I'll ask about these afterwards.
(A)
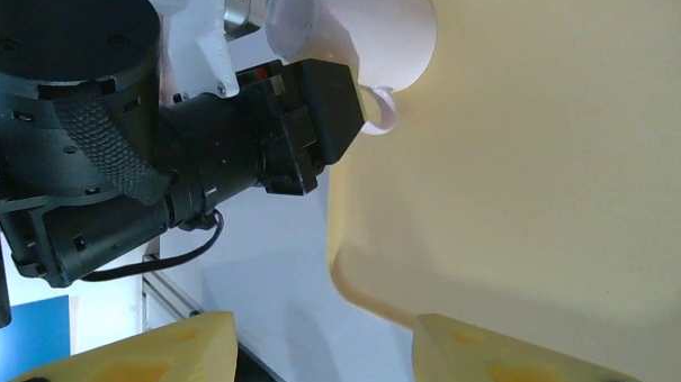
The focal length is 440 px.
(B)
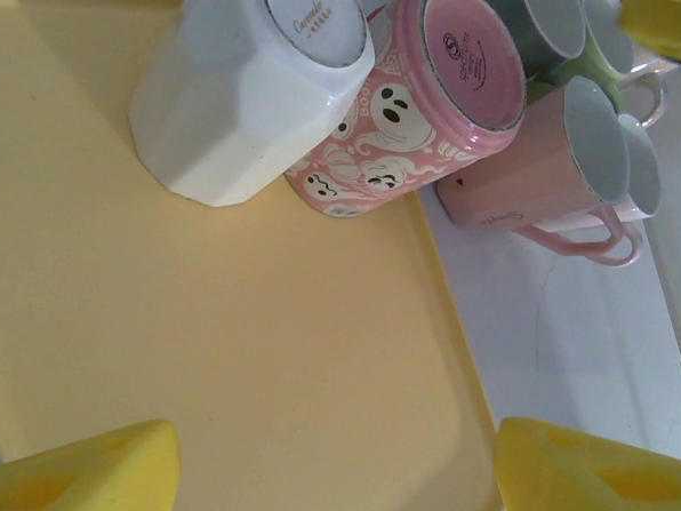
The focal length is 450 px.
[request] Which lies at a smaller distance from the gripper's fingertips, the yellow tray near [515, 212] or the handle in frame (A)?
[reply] the yellow tray
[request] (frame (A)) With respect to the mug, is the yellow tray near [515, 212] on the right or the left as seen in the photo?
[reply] right
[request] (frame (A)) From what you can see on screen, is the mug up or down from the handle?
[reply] up
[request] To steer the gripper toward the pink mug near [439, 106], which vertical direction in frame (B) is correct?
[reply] up
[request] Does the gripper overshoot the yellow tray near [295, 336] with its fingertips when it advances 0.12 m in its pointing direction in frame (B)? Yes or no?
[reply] no
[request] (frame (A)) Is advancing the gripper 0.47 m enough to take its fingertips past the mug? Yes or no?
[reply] yes
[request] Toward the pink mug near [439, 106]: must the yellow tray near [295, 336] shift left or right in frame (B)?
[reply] right
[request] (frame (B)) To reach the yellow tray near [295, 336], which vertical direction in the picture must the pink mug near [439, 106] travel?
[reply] down
